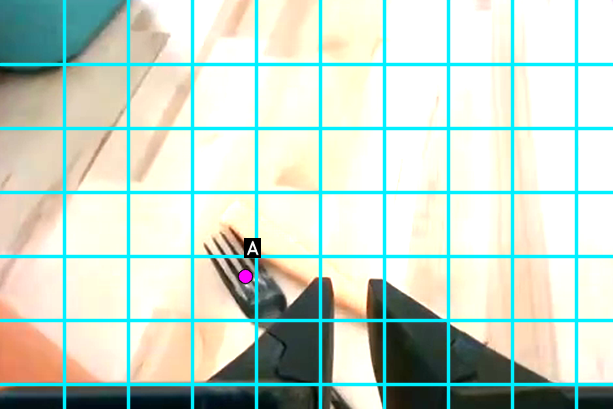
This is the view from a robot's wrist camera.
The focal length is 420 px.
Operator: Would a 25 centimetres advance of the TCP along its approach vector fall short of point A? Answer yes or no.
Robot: No
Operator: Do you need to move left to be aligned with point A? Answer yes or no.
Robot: Yes
